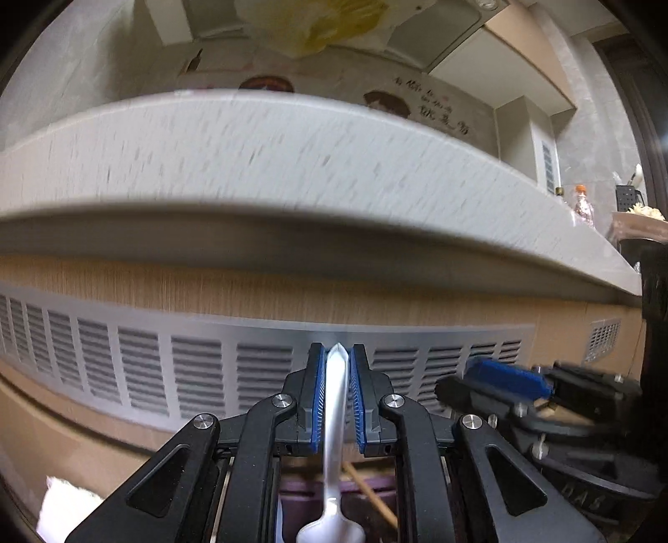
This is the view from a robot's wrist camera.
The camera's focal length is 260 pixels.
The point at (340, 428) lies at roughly 101 millimeters from the camera.
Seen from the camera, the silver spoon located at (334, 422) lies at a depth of 101 millimeters.
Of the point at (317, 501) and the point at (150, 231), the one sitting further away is the point at (317, 501).
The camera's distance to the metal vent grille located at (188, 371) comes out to 113 millimeters.
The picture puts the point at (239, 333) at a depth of 118 millimeters.
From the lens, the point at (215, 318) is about 115 millimeters away.
